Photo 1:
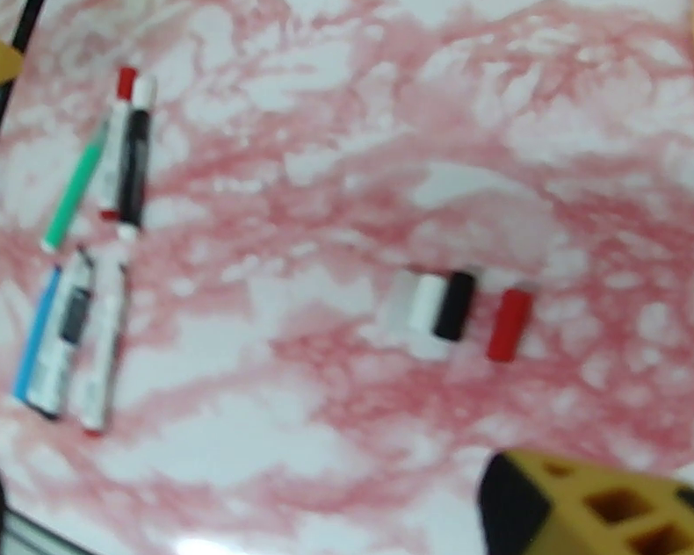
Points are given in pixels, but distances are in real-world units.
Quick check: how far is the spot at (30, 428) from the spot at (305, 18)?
393mm.
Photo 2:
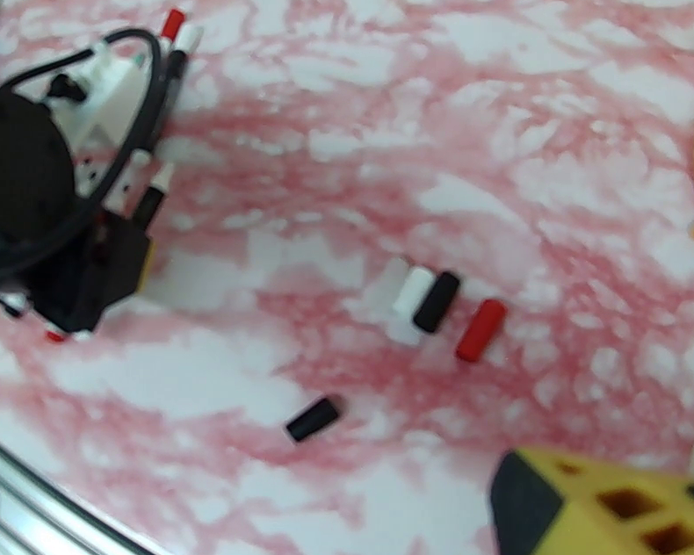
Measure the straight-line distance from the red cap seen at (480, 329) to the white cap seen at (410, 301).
46mm.
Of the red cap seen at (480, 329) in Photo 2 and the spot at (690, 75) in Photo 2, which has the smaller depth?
The red cap seen at (480, 329) in Photo 2.
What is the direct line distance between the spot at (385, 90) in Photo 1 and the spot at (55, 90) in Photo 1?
349mm.
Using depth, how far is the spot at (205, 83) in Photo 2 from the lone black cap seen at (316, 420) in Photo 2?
286mm.
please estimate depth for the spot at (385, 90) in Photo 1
381mm.
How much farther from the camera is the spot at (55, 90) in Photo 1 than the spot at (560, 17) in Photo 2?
81mm.
